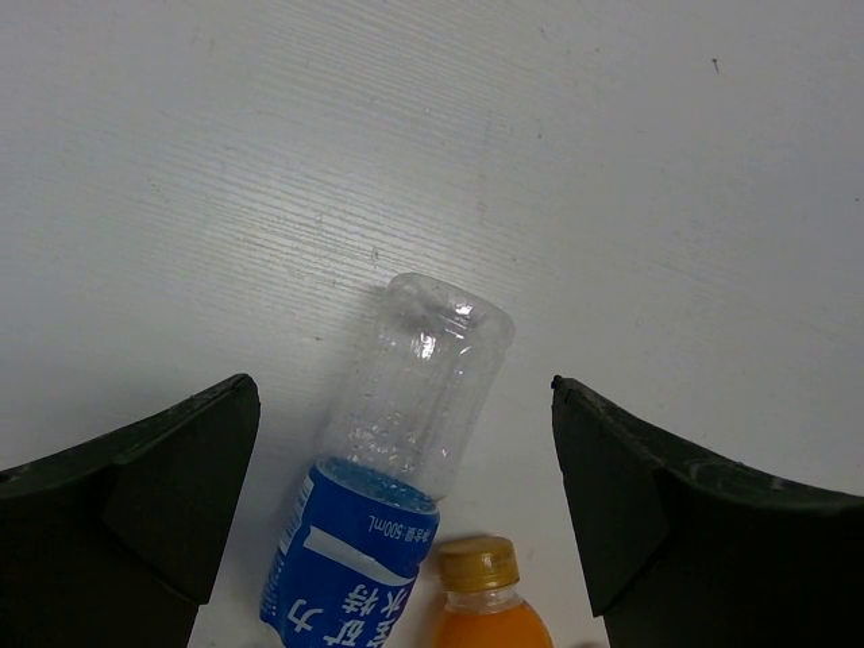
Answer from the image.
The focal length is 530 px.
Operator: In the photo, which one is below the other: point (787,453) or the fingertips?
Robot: point (787,453)
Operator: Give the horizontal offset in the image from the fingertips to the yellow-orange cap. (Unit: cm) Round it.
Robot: right by 3 cm
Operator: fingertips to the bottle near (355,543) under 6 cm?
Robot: no
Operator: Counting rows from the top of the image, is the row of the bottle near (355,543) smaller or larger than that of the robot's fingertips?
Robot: larger
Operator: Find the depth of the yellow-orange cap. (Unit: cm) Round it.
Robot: 26 cm
